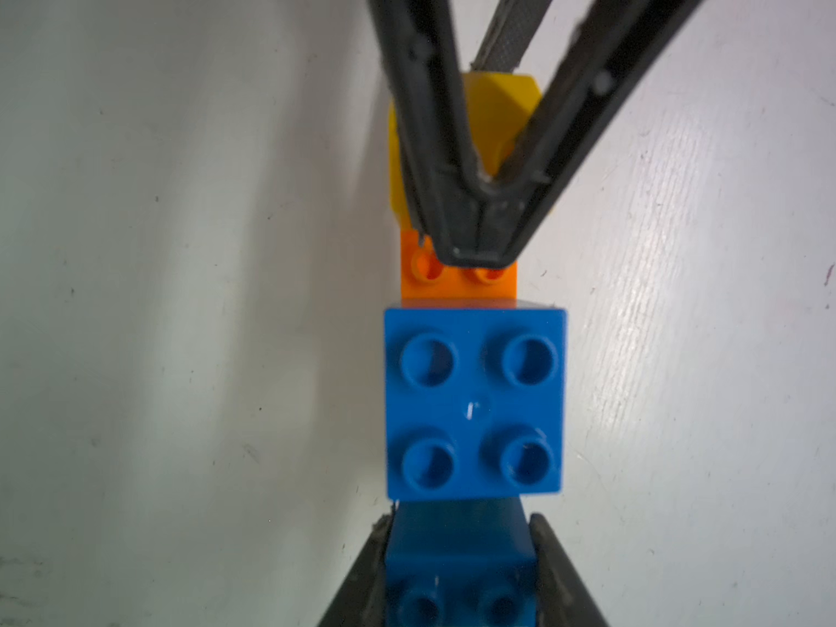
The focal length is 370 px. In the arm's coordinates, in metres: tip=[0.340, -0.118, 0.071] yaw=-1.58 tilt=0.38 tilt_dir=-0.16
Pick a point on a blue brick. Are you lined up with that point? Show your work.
Blue brick: at (458, 575)
Spot straight below the gripper: (463, 533)
Gap right in the image ≈ -0.003 m
Gap up in the image ≈ 0.007 m (measured in the arm's xy plane; from this camera angle, the point appears below the landing spot)
Image right, in the arm's axes = (cos(yaw), sin(yaw)) = (cos(-1.58), sin(-1.58)) = (-0.009, -1.000)
Image up, in the arm's axes = (-sin(yaw), cos(yaw)) = (1.000, -0.009)
Move = gap right · image right + gap up · image up = -0.003 · (-0.009, -1.000) + 0.007 · (1.000, -0.009) = (0.007, 0.003) m
Target = tip + move = (0.340, -0.118) + (0.007, 0.003) = (0.347, -0.115) m
Distance to move = √(0.007² + 0.003²) = 0.008 m
Lined up (within 0.02 m)? 0.008 < 0.02, so yes
